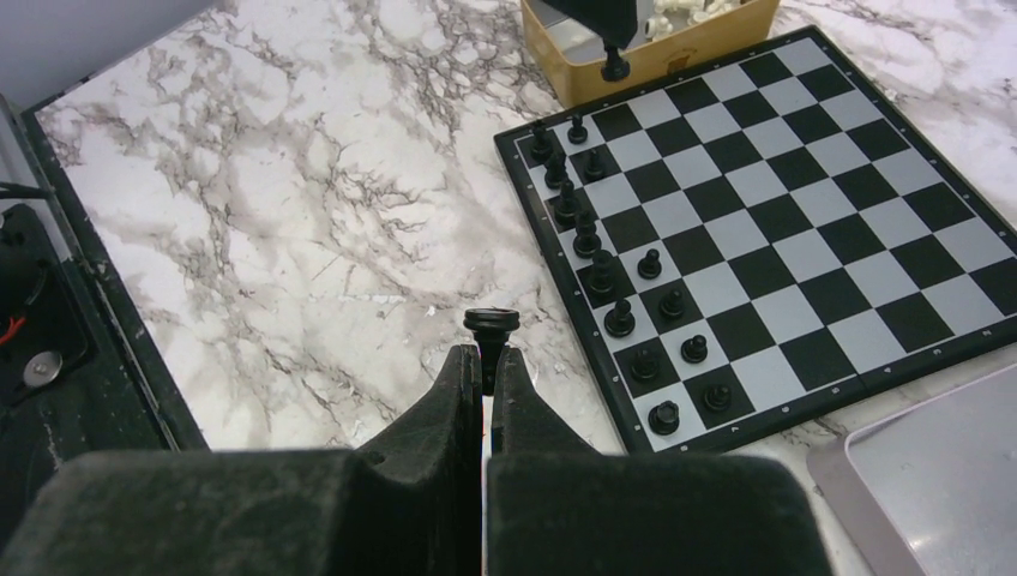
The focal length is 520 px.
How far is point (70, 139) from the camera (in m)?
0.51
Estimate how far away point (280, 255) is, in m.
0.42
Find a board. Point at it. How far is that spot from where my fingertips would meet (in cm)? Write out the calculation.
Where the fingertips would meet: at (493, 357), depth ≈ 14.9 cm
Board: at (835, 249), depth ≈ 33.8 cm
Ahead = object depth − fingertip depth = 33.8 − 14.9 = 18.9 cm
Right of the fingertips ≈ 21.7 cm
Down from the fingertips ≈ -4.6 cm
Total distance = √(ahead² + right² + down²) = √(18.9² + 21.7² + (-4.6)²) = 29.1 cm
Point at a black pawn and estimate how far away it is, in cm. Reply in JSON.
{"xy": [693, 348], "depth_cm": 31.0}
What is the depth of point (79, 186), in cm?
48.4
